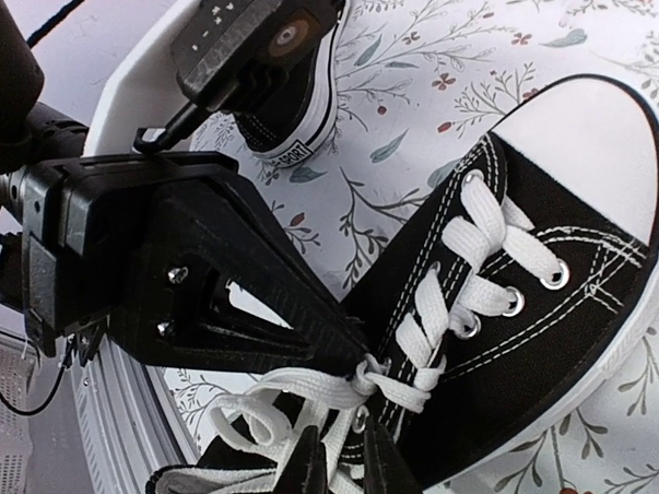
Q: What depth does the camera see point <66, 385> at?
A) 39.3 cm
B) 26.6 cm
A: A)
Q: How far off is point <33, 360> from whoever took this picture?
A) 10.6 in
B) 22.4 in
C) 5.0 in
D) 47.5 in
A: B)
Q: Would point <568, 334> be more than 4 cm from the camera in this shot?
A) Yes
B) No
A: A)
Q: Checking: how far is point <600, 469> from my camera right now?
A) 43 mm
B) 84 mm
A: B)
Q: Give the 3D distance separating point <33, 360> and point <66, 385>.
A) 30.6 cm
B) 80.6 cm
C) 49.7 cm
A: A)
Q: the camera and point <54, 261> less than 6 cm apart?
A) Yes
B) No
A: B)
